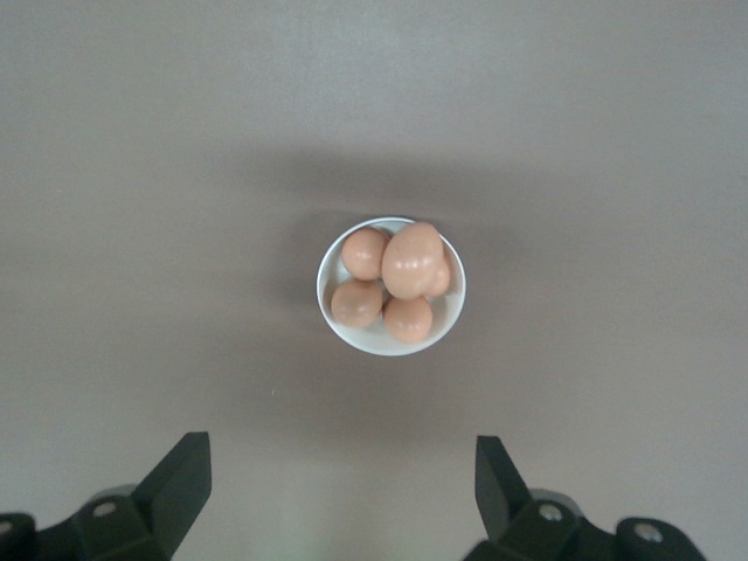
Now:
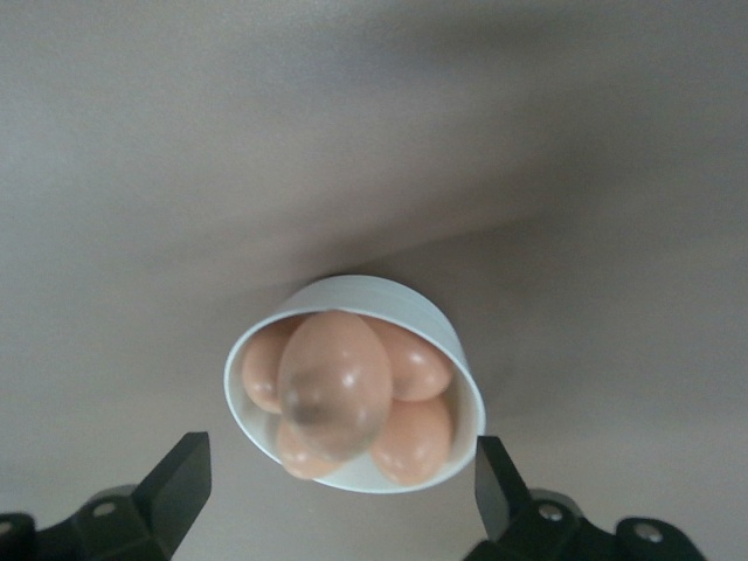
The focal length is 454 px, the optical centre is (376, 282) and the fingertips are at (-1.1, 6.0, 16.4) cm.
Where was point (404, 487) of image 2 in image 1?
[398, 349]
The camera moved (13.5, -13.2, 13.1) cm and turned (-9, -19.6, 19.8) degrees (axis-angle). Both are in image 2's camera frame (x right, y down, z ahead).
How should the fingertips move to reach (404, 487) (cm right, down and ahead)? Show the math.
Same point in image 1: (398, 349)
Lens distortion: small
Corrected for the turn = (398, 349) rotated by (9, 19.6, -19.8) degrees = (570, 240)
Shift in y = 240 - 487 = -247 px
Pixels from centre = 240 - 282 = -42 px
Depth = (focal length * move down - pixels from centre * move ahead) / shift = (454 * (-13.2) - (-42) * 13.1) / (-247) = (-5992.8 - (-550.2)) / (-247) = -5442.6 / (-247) = 22.0 cm
Right of the camera = (x - centre x) * depth / focal length = (404 - 376) * 22.0 / 454 = 1.4 cm
Down from the camera = (y - centre y) * depth / focal length = (487 - 282) * 22.0 / 454 = 9.9 cm
Offset = (right, down, depth) - fingertips = (1.4, 9.9, 22.0) - (-1.1, 6.0, 16.4) = (2.5, 3.9, 5.6) cm
Between the fingers? no
